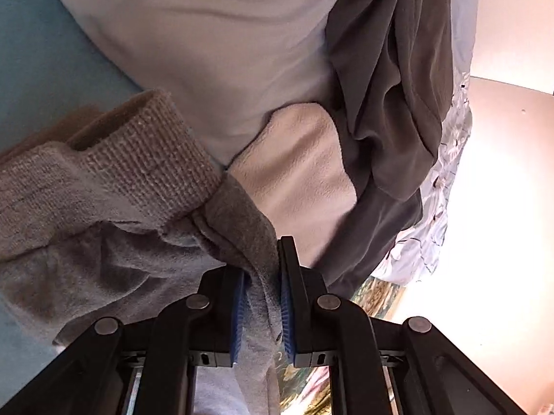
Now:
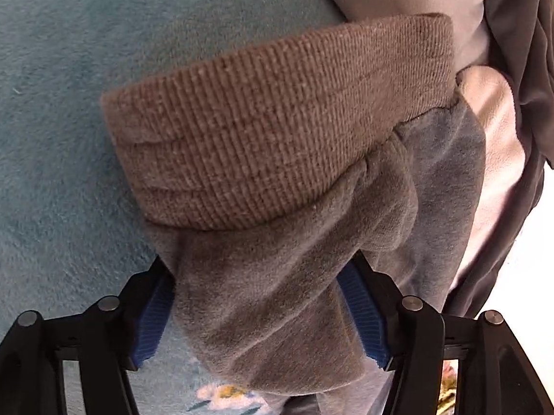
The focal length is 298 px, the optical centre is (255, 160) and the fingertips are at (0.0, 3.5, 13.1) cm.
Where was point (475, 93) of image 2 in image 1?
[283, 135]
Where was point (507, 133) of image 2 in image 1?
[329, 168]
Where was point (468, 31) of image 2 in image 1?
[269, 77]
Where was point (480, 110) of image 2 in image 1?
[290, 150]
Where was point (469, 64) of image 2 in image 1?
[284, 104]
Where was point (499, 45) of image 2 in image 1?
[338, 78]
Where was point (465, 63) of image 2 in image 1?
[275, 103]
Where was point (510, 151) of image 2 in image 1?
[332, 184]
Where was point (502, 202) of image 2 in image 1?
[333, 227]
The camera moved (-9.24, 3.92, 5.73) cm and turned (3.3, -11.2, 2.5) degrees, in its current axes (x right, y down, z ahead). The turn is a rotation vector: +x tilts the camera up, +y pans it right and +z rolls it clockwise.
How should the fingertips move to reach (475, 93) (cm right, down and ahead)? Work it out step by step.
Match in image 1: (283, 135)
Lens distortion: too large to triangulate
Depth by eye ≈ 17.5 cm
Right of the camera ≈ 16.6 cm
Down from the camera ≈ -5.0 cm
Offset = (right, down, depth) − fingertips = (16.6, -5.0, 17.5) − (0.0, 3.5, 13.1) = (16.6, -8.5, 4.4) cm
If I closed now, would that point be between the fingertips? no
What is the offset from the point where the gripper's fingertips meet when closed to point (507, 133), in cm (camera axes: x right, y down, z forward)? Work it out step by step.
Match in image 1: (329, 168)
Lens distortion: too large to triangulate
Depth by eye ≈ 18.0 cm
Right of the camera ≈ 20.9 cm
Down from the camera ≈ -2.2 cm
Offset = (right, down, depth) − fingertips = (20.9, -2.2, 18.0) − (0.0, 3.5, 13.1) = (20.9, -5.7, 4.9) cm
If I closed now, would that point be between the fingertips? no
